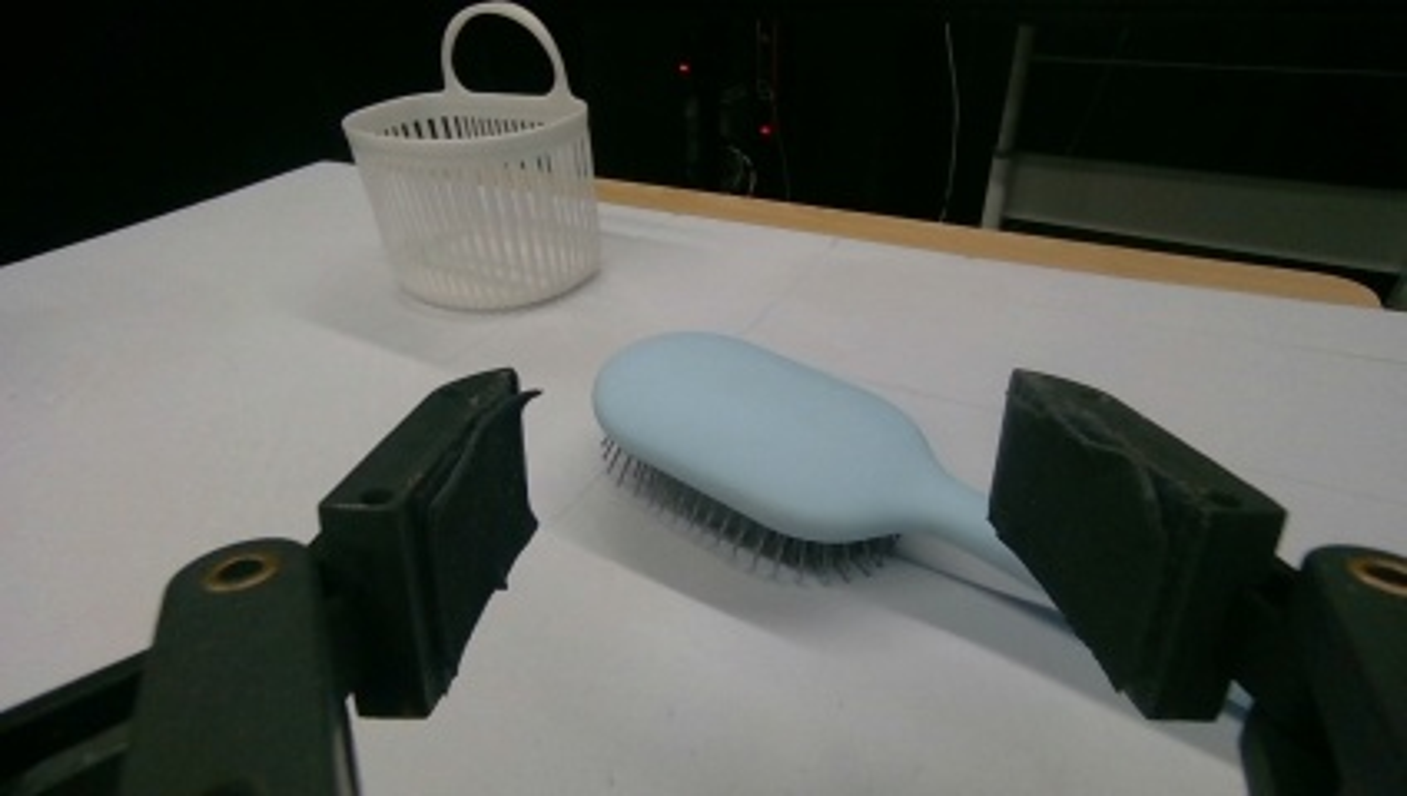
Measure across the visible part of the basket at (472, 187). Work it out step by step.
True size ≈ 12.0 cm
Edges: (368, 201), (584, 126)
Size in pixels = √((584 - 368)² + (201 - 126)²) = 229 px
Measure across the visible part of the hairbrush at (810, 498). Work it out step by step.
True size ≈ 6.6 cm
Edges: (782, 569), (856, 384)
Size in pixels = √((856 - 782)² + (569 - 384)²) = 199 px
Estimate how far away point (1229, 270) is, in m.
0.42
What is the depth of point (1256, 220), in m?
1.41
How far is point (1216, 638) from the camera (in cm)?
7.0
